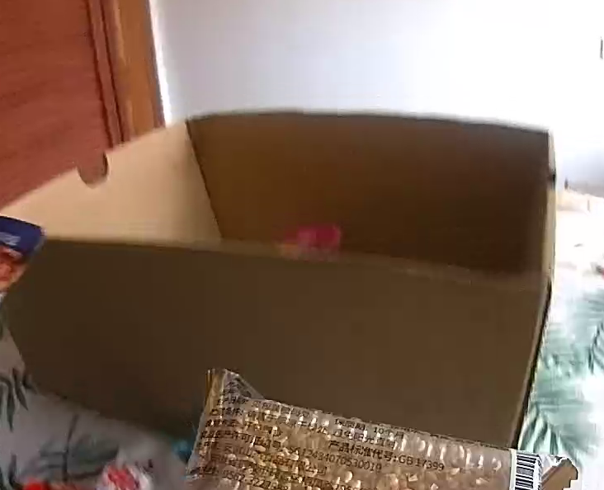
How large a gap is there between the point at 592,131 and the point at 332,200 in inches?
69.73

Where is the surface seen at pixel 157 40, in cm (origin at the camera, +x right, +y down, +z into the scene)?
(-68.1, -98.9, 220.8)

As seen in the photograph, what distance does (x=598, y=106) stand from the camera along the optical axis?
1687 millimetres

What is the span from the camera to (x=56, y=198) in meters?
0.32

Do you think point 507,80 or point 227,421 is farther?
point 507,80

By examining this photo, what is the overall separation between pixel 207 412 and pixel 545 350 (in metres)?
0.25

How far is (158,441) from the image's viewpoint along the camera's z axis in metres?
0.26

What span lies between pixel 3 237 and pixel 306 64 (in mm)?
2025

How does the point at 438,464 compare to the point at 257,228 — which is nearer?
the point at 438,464

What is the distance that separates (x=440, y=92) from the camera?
1915 mm

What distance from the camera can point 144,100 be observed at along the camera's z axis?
216.8cm

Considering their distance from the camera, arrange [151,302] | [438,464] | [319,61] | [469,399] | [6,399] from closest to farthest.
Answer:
[438,464] < [469,399] < [151,302] < [6,399] < [319,61]

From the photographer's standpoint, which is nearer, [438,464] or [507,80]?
[438,464]

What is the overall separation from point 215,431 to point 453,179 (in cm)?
29.7

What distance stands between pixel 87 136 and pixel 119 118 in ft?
0.41

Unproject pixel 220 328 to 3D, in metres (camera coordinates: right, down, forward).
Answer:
(-0.032, 0.032, 0.197)

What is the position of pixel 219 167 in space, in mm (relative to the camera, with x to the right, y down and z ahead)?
(-74, -71, 450)

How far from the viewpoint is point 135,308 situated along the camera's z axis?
0.21 meters

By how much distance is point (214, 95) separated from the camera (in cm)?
224.9

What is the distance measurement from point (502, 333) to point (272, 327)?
8.2cm

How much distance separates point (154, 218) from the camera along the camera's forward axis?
1.330 feet

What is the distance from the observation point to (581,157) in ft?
5.91

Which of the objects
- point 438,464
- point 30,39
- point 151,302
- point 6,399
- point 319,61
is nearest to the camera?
point 438,464
